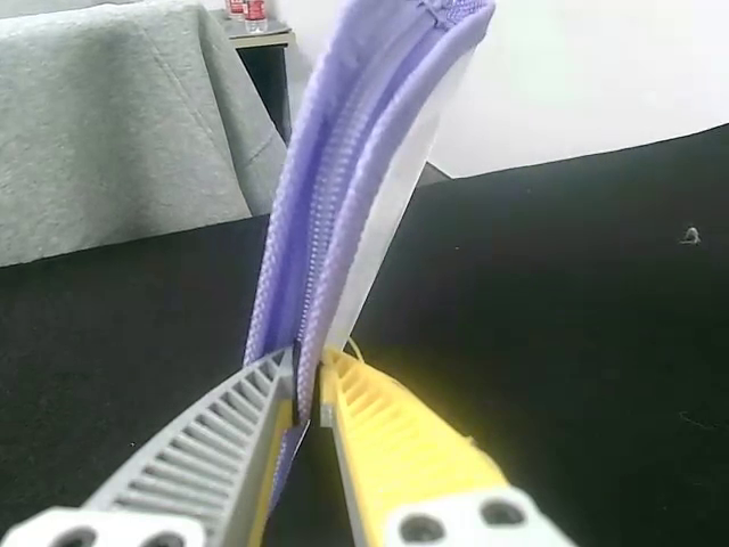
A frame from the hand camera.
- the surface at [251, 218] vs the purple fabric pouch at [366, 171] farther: the surface at [251, 218]
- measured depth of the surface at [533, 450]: 0.256 m
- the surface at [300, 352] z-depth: 0.134 m
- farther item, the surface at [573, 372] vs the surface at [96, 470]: the surface at [573, 372]
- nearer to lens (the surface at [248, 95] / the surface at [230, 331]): the surface at [230, 331]
